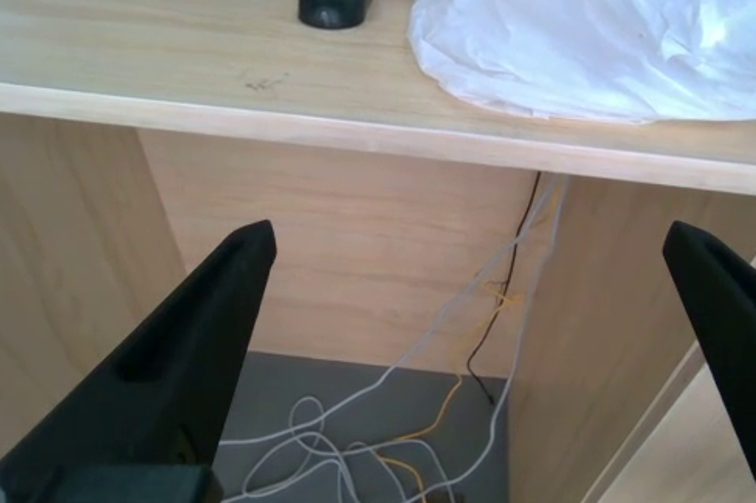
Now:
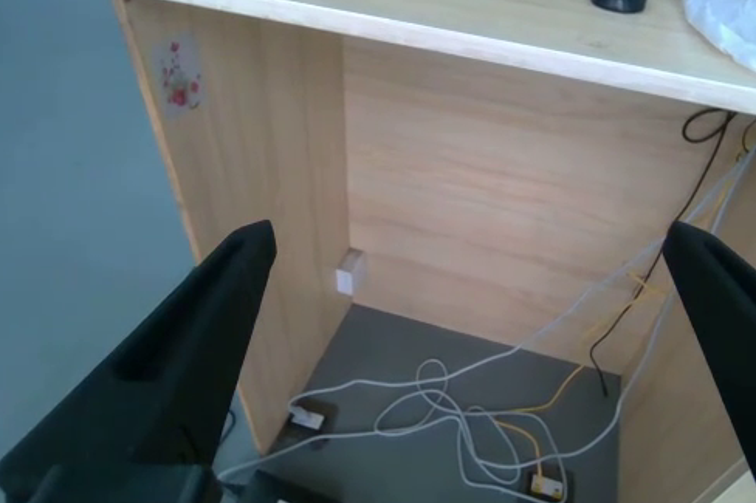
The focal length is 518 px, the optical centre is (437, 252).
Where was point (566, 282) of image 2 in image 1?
[429, 297]
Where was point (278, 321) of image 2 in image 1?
hidden
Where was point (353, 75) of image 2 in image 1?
hidden
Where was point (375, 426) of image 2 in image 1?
[244, 488]
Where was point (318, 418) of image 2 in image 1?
hidden
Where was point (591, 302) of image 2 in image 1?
[458, 314]
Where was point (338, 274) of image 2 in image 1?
hidden
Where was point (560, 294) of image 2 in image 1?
[426, 310]
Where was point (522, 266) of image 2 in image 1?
[381, 287]
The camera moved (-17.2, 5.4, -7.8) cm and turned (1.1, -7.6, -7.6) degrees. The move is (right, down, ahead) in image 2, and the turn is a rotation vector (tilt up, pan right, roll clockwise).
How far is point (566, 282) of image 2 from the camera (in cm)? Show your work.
In image 1: (429, 297)
Lens distortion: small
With the camera's turn undone = (429, 297) rotated by (-1.1, 7.6, 7.6) degrees = (491, 310)
Disparity in x = 491 − 566 = -75 px
Pixels from centre = 491 − 437 = 54 px
Depth = (focal length × move right − pixels from centre × move ahead) ÷ disparity = (518 × (-17.2) − 54 × (-7.8)) ÷ (-75) = (-8909.6 − (-421.2)) ÷ (-75) = -8488.4 ÷ (-75) = 113.2 cm
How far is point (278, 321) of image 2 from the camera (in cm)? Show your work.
In image 1: hidden, so can't triangulate
Depth ≈ 97.0 cm
